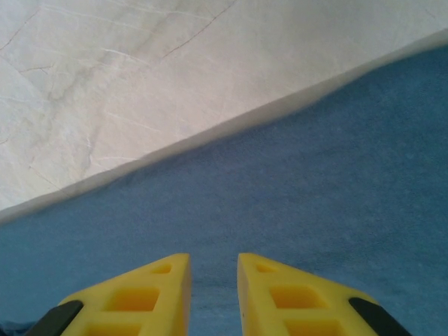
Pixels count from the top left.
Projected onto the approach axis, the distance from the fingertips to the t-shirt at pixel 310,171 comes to 2 inches.
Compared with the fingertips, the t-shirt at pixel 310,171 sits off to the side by 2 inches to the right.
